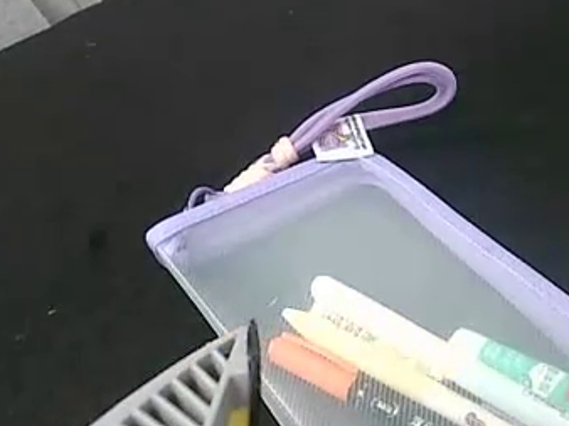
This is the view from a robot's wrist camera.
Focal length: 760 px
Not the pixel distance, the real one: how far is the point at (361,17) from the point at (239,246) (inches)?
I get 6.6 in.

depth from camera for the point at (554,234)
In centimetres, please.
Close to 32.9 cm.

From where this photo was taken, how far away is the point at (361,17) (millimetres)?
It's about 431 mm away.

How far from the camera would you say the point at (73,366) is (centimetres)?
Roughly 31.0 cm.

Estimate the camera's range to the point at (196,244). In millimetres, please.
I'd estimate 340 mm.

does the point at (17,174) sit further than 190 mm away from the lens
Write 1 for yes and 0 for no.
1

